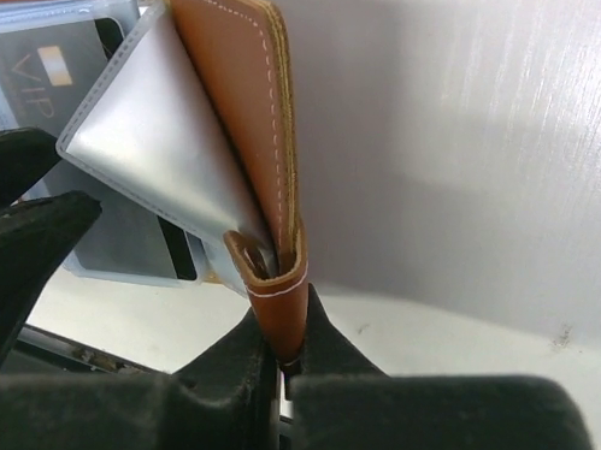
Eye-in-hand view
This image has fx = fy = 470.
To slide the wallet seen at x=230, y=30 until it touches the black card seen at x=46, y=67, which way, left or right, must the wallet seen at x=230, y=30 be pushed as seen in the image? Left
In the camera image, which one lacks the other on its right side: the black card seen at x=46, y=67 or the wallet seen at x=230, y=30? The wallet
